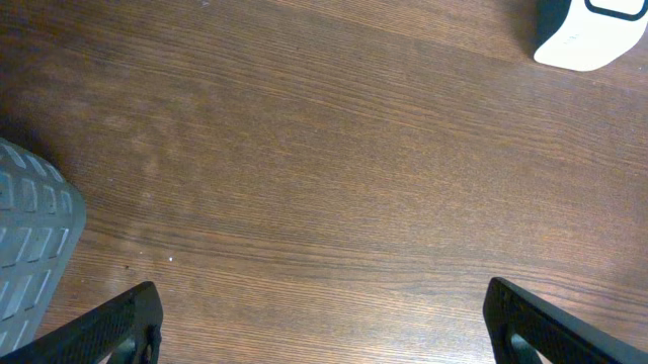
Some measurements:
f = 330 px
| approach-axis distance from the fingertips to the grey basket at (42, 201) | 4.4 inches |
| the grey basket lateral side vs the fingertips | left |
